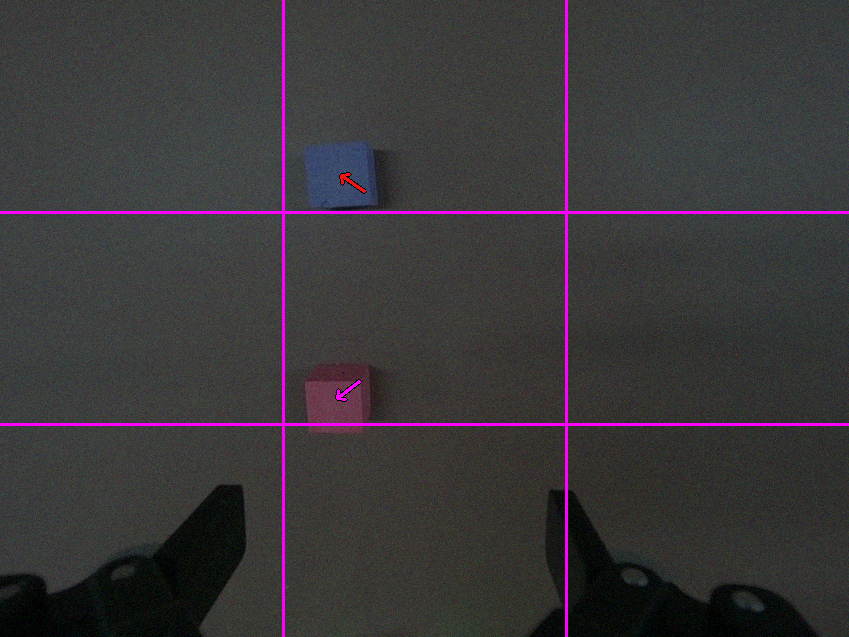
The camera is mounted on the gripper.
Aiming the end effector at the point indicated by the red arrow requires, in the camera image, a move up.
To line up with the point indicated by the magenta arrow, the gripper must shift left.
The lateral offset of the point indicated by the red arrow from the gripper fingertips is 2.9 inches to the left.
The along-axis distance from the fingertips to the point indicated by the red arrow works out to 13.7 inches.
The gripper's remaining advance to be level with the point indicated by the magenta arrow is 14.9 inches.
